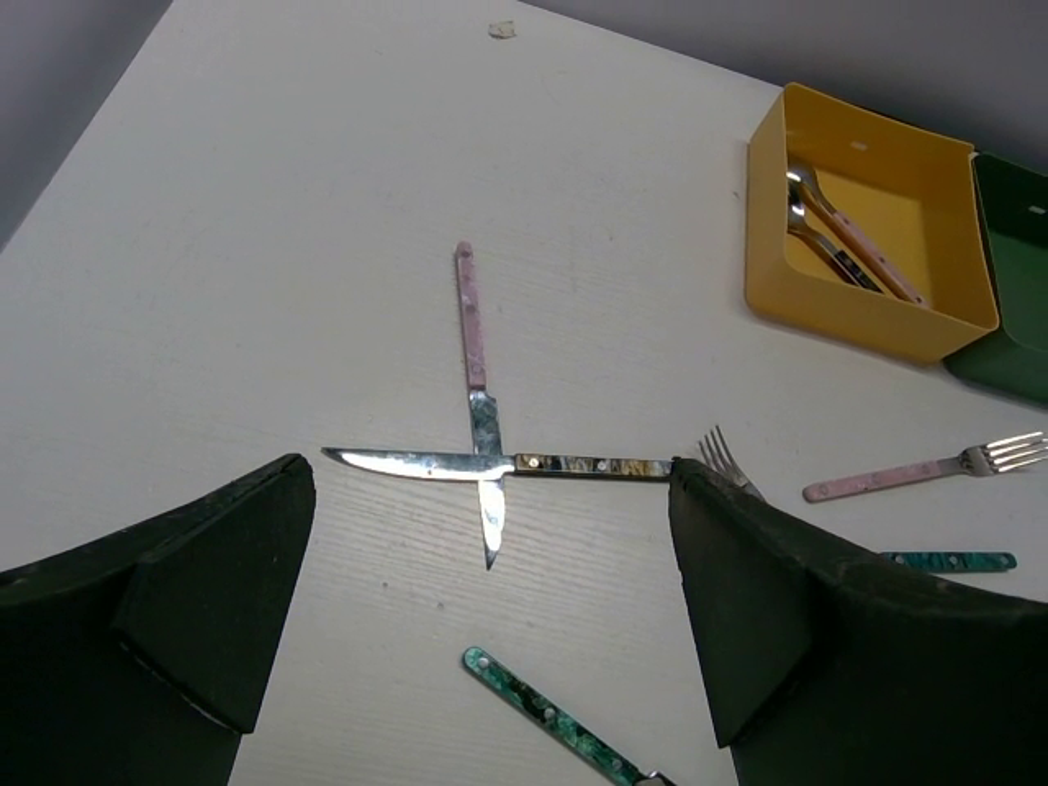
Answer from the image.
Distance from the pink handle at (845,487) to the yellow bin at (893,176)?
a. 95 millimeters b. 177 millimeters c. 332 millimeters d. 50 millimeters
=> c.
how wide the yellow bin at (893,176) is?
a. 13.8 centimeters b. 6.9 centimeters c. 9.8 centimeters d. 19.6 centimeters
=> d.
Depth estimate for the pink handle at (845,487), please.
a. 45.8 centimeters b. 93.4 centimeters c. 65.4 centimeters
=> a.
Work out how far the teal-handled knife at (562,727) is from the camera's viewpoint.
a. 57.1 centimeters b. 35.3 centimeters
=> b.
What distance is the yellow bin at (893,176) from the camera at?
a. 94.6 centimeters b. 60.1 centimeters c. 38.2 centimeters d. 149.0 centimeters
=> b.
